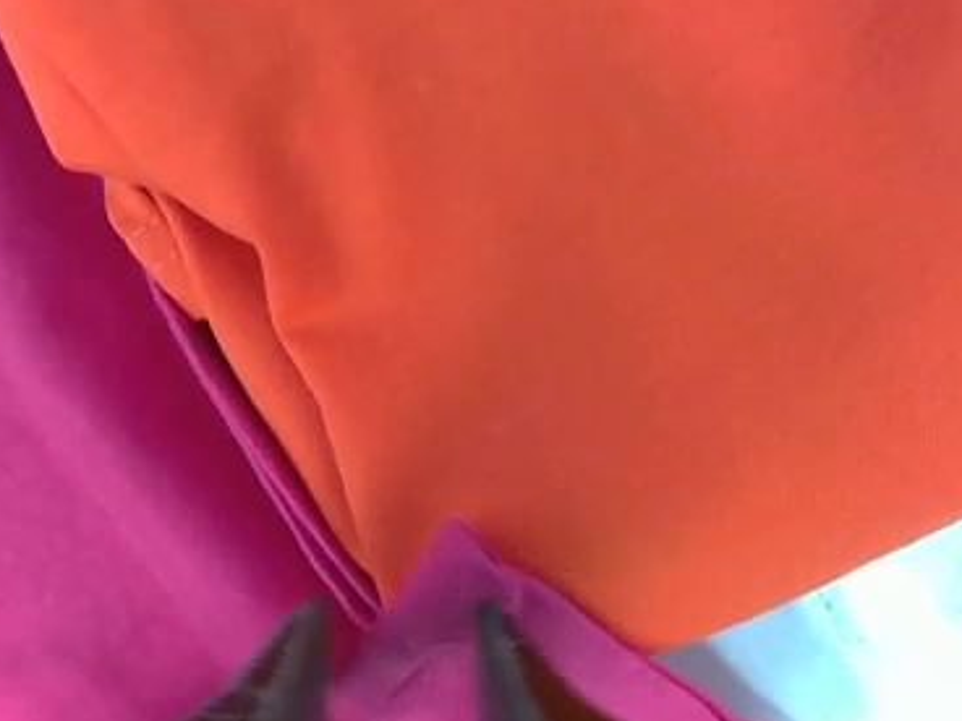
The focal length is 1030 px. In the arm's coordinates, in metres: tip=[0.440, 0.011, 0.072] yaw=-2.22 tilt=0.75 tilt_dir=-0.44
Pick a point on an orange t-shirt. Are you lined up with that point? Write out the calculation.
Orange t-shirt: pixel (694, 228)
Spot straight below the gripper: (412, 617)
Error right in the image ≈ 0.039 m
Error up in the image ≈ 0.056 m
Image right, in the arm's axes = (cos(yaw), sin(yaw)) = (cos(-2.22), sin(-2.22)) = (-0.605, -0.797)
Image up, in the arm's axes = (-sin(yaw), cos(yaw)) = (0.797, -0.605)
Move = error right × image right + error up × image up = 0.039 × (-0.605, -0.797) + 0.056 × (0.797, -0.605) = (0.021, -0.065) m
Goal = tip + move = (0.440, 0.011) + (0.021, -0.065) = (0.461, -0.054) m
Length of the move = √(0.021² + (-0.065)²) = 0.068 m
Lined up (within 0.02 m)? 0.068 ≥ 0.02, so no
